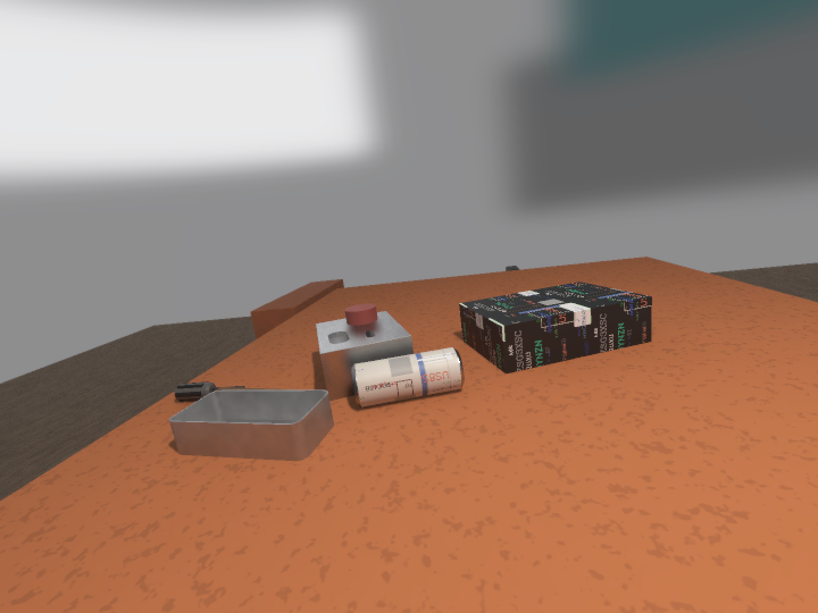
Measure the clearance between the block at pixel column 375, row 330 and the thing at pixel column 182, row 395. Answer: roughly 0.112 metres
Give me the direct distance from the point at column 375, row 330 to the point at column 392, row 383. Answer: roughly 0.123 metres
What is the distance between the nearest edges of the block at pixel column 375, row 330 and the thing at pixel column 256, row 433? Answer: roughly 0.050 metres
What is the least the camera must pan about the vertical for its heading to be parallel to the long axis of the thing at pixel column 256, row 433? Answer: roughly 73 degrees
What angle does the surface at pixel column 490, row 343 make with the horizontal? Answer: roughly 90 degrees
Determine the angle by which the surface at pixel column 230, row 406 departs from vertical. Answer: roughly 0 degrees
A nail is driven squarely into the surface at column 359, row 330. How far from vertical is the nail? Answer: roughly 2 degrees
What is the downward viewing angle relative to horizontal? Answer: roughly 13 degrees
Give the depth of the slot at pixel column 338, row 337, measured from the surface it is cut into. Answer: roughly 0.007 metres
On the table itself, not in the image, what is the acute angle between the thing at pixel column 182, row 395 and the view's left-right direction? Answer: roughly 8 degrees
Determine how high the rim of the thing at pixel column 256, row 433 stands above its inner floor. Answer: roughly 0.038 metres
